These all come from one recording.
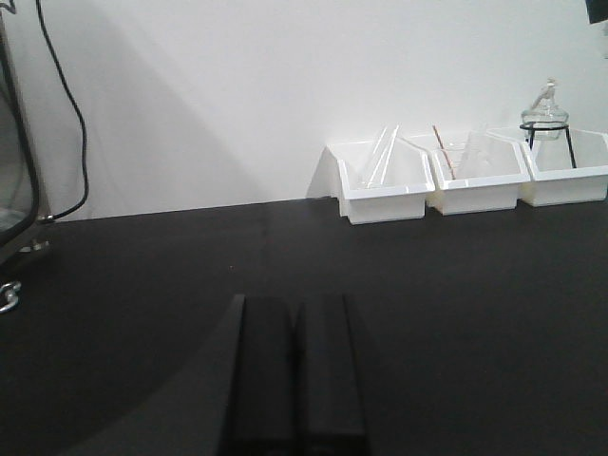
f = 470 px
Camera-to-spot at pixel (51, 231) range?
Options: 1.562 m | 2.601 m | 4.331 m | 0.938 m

0.938 m

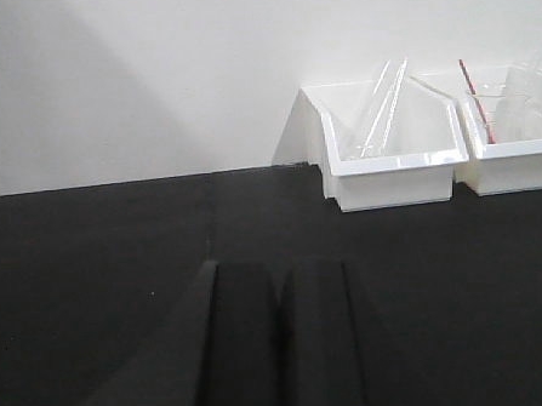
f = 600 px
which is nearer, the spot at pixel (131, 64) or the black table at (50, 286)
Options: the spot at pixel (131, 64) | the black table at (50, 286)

the black table at (50, 286)

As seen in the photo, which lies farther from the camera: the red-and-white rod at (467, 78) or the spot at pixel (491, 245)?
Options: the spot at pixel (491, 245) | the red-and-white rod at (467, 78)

the red-and-white rod at (467, 78)

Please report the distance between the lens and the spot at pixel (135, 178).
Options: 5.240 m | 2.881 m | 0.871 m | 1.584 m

0.871 m

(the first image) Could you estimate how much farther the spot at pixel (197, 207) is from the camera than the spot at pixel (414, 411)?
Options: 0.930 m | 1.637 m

0.930 m

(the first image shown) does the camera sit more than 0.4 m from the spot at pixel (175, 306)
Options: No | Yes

Yes

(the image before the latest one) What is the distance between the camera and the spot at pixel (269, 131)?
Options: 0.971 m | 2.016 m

0.971 m

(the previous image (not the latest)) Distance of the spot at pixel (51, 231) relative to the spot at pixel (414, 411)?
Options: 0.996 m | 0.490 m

0.996 m

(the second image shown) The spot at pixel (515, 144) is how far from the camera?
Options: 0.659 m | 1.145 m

0.659 m

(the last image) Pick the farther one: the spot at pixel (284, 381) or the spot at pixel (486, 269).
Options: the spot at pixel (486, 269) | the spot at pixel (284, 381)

the spot at pixel (486, 269)

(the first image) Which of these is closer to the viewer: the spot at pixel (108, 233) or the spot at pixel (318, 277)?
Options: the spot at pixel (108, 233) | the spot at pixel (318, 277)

the spot at pixel (318, 277)

